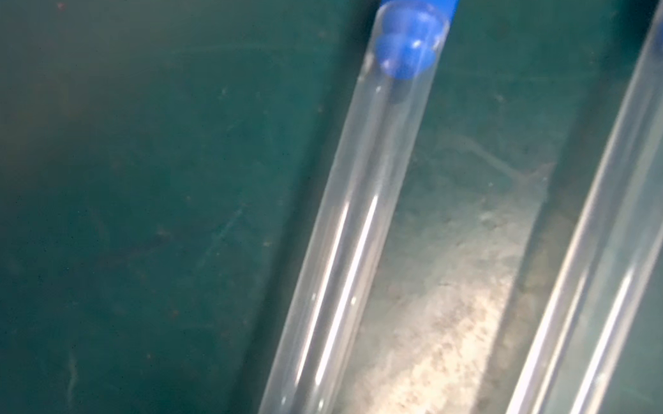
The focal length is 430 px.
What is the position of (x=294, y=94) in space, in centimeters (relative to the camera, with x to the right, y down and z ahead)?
(-0.9, -2.3, 9.6)

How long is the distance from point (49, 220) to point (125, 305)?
0.077 feet

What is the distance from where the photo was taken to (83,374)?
0.271 ft

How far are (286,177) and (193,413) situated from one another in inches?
2.05

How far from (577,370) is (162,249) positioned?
0.097 meters

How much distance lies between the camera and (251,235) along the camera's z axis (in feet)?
0.302

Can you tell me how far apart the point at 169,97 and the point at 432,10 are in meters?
0.056

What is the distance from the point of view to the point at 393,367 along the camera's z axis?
9.7 centimetres

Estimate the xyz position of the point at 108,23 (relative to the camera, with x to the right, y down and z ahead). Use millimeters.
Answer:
(-48, -37, 88)

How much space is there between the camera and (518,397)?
0.103 meters

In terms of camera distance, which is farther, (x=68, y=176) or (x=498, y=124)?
(x=498, y=124)

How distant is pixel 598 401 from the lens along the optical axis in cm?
10.7

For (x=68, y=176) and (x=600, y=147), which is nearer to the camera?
(x=68, y=176)

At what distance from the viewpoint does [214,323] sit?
0.089 metres

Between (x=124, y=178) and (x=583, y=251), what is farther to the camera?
(x=583, y=251)

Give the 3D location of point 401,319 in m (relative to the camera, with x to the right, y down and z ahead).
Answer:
(0.015, 0.024, 0.098)

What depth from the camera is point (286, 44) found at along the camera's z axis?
3.78 inches

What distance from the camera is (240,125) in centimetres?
9.3

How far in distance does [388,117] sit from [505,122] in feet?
0.091

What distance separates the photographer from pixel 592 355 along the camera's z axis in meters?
0.107
